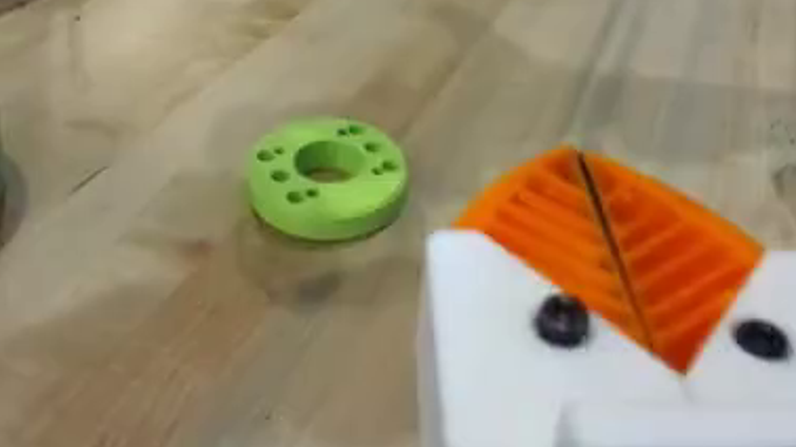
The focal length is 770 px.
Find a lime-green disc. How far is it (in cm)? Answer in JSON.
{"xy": [327, 173], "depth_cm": 43.6}
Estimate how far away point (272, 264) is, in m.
0.38
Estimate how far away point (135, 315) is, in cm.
35.1
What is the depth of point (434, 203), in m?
0.43
